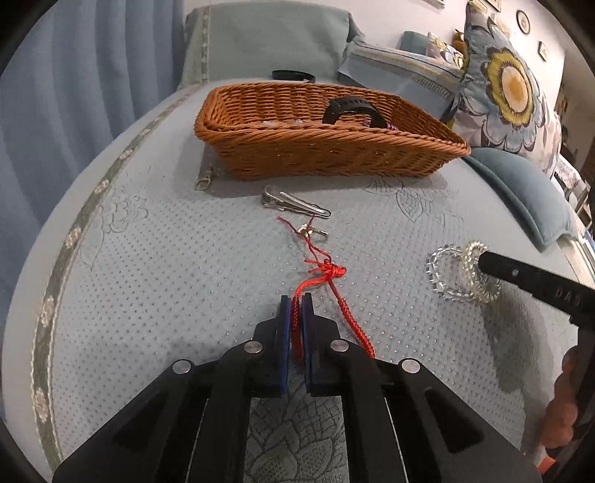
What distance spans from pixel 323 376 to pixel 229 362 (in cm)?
3.3

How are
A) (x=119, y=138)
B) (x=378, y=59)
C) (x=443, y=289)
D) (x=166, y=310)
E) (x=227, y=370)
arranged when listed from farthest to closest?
1. (x=378, y=59)
2. (x=119, y=138)
3. (x=443, y=289)
4. (x=166, y=310)
5. (x=227, y=370)

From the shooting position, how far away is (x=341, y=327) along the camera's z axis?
0.121 metres

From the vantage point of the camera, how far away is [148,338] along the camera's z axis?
104 mm

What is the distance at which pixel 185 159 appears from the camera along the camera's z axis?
0.228 metres

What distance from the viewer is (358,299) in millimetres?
133

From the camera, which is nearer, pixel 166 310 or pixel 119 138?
pixel 166 310

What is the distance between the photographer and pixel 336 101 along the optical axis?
0.572 feet

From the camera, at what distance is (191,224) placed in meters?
0.163

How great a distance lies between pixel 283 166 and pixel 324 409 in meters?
0.181

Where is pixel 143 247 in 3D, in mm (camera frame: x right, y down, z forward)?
(-117, 2, 145)

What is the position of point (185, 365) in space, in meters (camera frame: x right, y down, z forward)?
(-0.037, 0.040, 0.061)

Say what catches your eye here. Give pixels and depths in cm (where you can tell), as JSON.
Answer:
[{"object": "silver hair clip", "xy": [293, 203], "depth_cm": 17.7}, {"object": "floral cushion", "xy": [509, 86]}, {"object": "small metal charm", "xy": [310, 231], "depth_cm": 16.6}, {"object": "wicker basket", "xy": [323, 152], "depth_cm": 18.1}, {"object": "braided red cord bracelet", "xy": [327, 275]}, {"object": "bedspread", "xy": [167, 268], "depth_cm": 13.6}]

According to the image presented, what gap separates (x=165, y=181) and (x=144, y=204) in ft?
0.116

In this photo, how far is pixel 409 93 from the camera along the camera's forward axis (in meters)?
0.476

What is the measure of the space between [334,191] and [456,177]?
0.226 metres

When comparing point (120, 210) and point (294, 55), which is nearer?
point (120, 210)

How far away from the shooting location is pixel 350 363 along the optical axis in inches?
2.75
